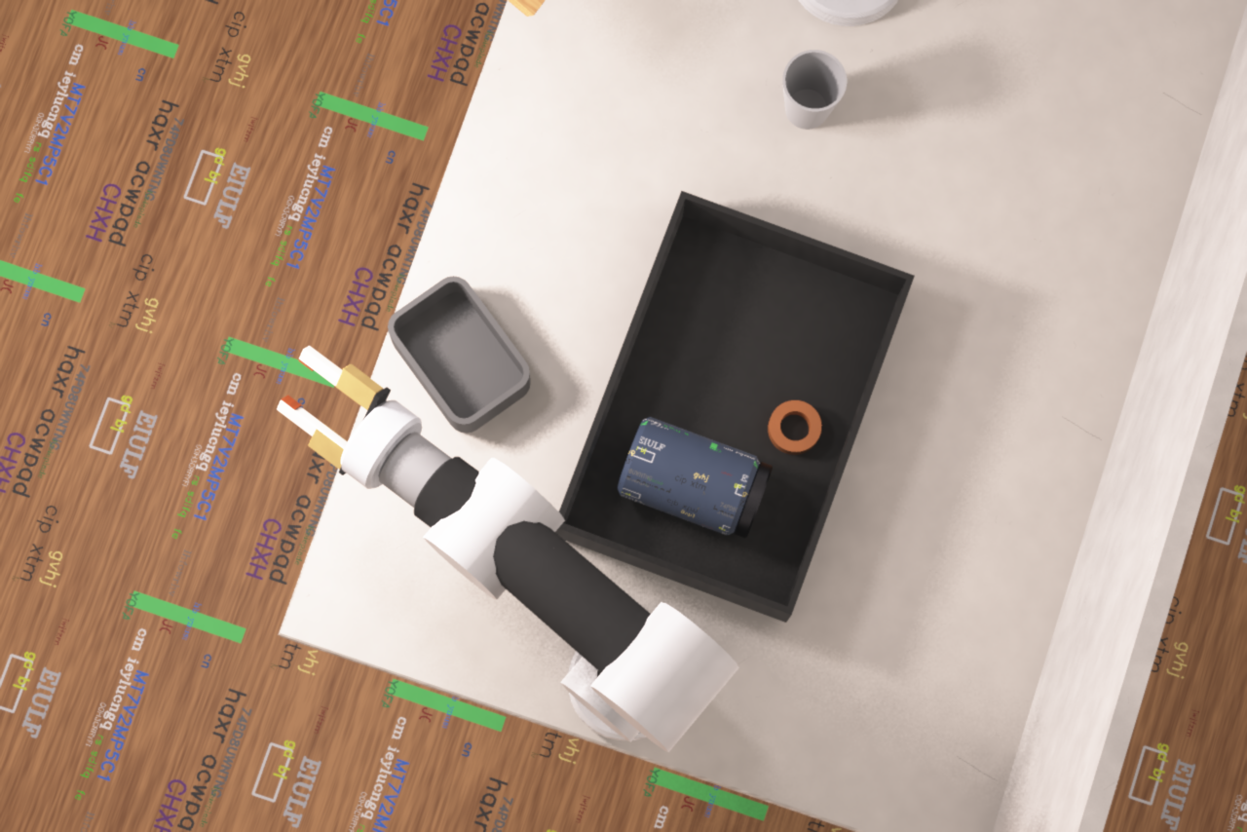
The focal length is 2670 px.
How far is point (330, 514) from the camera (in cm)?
281.3
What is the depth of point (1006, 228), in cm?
288.0
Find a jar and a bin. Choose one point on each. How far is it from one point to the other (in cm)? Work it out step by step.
Jar: pixel (694, 477), depth ≈ 273.5 cm
Bin: pixel (459, 354), depth ≈ 284.3 cm
Offset in the image plane ≈ 27.9 cm
Depth offset = 284.3 − 273.5 = 10.8 cm
Straight-line distance = √(offset in the image plane² + depth offset²) = √(27.9² + 10.8²) = 29.9 cm
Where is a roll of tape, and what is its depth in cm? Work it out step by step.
Pixel: (807, 415)
Edge pixels: (794, 400), (794, 454)
Size in pixels = 454 − 400 = 54 px
Physical size ≈ 5.7 cm
Distance = focal length × physical size / size in pixels = 2670 × 5.7 / 54 = 281.8 cm
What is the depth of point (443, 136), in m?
3.719
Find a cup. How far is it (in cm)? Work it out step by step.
Pixel: (812, 88)
Edge pixels: (814, 50), (814, 127)
Size in pixels = 127 − 50 = 77 px
Physical size ≈ 8.1 cm
Distance = focal length × physical size / size in pixels = 2670 × 8.1 / 77 = 280.9 cm
